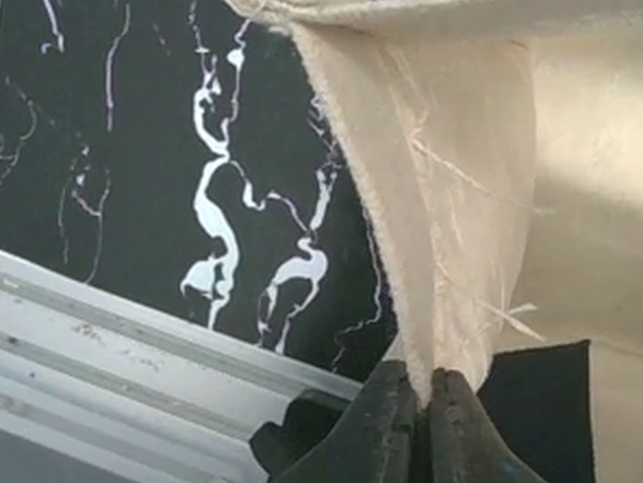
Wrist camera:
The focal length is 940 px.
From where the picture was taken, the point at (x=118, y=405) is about 0.46 m away.
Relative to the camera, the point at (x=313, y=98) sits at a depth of 0.39 m.
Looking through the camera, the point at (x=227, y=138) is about 0.41 m away.
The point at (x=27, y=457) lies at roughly 0.48 m from the camera.
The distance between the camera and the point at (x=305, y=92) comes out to 0.39 m.
